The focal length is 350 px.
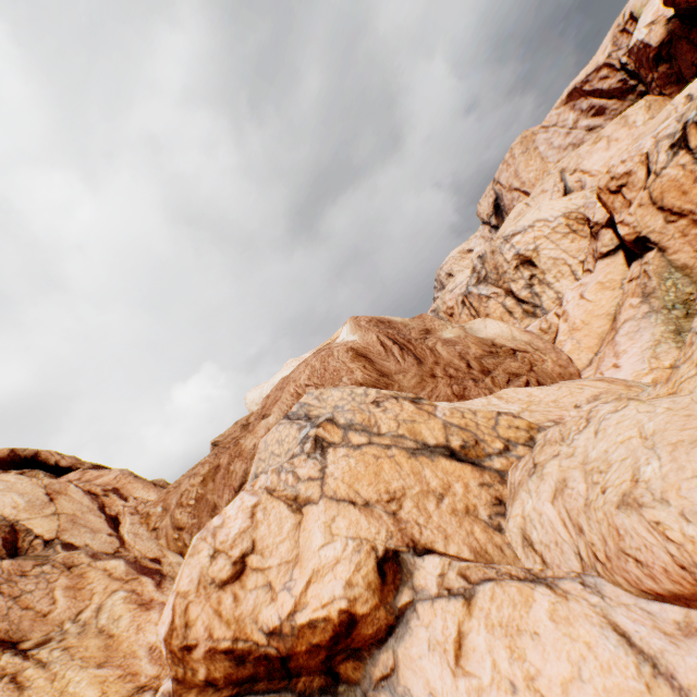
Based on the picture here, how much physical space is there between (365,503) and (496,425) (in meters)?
5.15

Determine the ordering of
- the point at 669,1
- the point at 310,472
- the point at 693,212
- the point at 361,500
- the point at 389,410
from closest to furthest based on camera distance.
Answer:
the point at 361,500
the point at 310,472
the point at 389,410
the point at 693,212
the point at 669,1

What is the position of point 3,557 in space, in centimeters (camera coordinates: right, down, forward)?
(-1069, 647, 1080)

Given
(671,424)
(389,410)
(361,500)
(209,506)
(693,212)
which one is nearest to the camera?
(671,424)

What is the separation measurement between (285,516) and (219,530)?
1.47m

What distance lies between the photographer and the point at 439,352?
56.9ft

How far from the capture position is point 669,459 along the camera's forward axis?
192 inches

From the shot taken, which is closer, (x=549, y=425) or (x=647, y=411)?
(x=647, y=411)

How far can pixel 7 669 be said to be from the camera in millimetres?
7512

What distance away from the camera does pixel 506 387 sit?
17.1m

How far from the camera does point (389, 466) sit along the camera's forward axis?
8.70 meters

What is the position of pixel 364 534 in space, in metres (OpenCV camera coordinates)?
(0.32, 3.74, 7.02)

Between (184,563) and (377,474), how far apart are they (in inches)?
177

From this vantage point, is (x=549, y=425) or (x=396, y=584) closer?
(x=396, y=584)

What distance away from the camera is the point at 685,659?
4105 millimetres

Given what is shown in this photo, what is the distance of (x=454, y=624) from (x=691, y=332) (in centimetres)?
688

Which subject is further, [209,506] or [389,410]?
[209,506]

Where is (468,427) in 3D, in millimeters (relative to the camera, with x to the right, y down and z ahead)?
(3561, 2336, 10312)

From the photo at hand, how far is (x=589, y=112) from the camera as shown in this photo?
69375mm

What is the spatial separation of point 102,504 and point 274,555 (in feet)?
42.4

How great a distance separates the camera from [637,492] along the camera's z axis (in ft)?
16.1

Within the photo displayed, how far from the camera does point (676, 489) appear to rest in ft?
14.8

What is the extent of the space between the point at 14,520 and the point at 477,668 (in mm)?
15838
